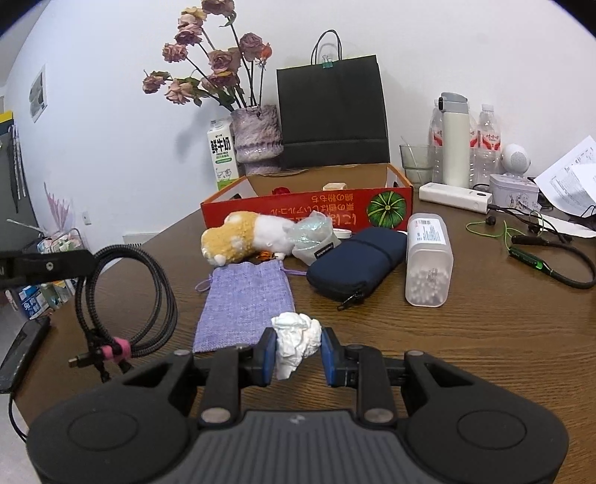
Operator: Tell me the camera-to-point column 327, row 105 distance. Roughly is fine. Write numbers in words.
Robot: fifty-six centimetres
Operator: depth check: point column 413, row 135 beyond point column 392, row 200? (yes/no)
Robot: yes
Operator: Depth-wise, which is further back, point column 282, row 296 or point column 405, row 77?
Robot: point column 405, row 77
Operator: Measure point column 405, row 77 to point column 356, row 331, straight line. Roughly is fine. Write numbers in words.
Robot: sixty-six centimetres
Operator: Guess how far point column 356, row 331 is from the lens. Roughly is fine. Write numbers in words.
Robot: twenty-three centimetres
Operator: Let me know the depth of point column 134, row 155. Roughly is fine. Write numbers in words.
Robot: ninety-five centimetres
